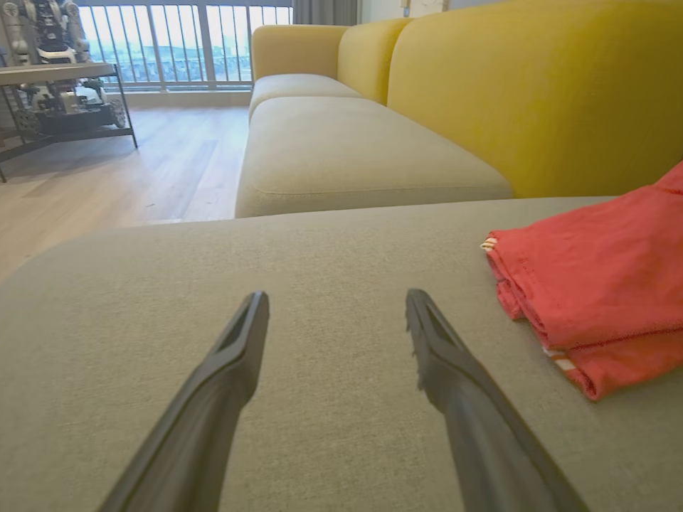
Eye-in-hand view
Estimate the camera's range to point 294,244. 14.9in.
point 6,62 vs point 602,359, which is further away Point 6,62.
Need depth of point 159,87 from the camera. 136.6in.
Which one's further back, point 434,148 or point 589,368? Point 434,148.
